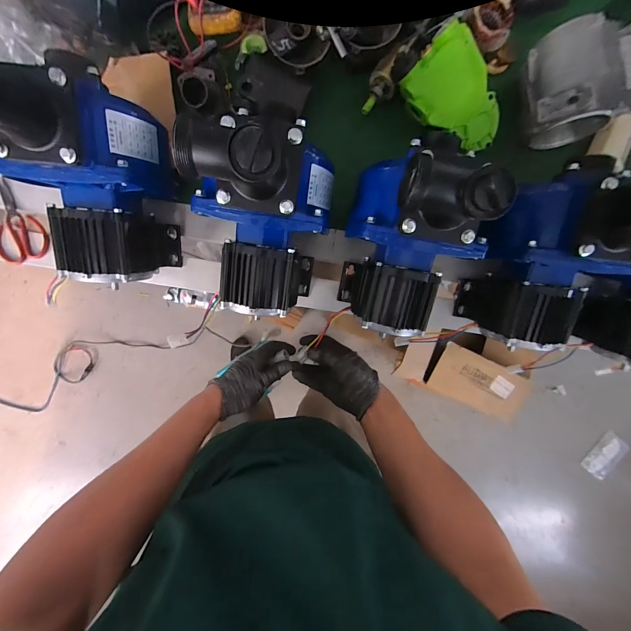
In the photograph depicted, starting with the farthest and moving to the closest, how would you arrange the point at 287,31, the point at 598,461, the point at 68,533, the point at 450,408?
the point at 598,461 > the point at 450,408 > the point at 287,31 > the point at 68,533

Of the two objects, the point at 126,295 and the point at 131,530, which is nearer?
the point at 131,530

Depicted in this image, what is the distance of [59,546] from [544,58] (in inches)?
36.76

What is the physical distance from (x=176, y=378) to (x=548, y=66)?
5.007 feet

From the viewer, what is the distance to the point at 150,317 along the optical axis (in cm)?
128.9

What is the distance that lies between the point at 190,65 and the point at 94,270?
1.330ft

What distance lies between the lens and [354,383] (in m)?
0.445

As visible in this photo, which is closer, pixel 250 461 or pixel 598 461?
pixel 250 461

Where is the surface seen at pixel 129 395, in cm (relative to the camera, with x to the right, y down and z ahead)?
(-83.3, 35.7, 131.4)

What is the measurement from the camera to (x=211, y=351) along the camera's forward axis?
1371mm

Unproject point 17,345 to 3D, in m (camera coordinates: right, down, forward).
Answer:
(-1.286, 0.129, 1.266)

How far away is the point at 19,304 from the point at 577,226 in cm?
183.1

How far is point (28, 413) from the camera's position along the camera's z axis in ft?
4.129

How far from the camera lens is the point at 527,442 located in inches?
53.04

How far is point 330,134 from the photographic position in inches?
22.39

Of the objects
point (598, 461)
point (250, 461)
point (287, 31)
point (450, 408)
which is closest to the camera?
point (250, 461)

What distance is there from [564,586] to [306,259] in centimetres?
195.2

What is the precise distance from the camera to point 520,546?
1.367 m

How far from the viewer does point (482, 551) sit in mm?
304

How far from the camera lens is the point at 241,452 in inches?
16.02

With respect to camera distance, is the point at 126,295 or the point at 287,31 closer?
the point at 287,31

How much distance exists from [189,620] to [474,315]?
0.599 m

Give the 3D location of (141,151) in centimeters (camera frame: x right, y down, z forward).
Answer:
(-24.3, -23.0, 41.1)
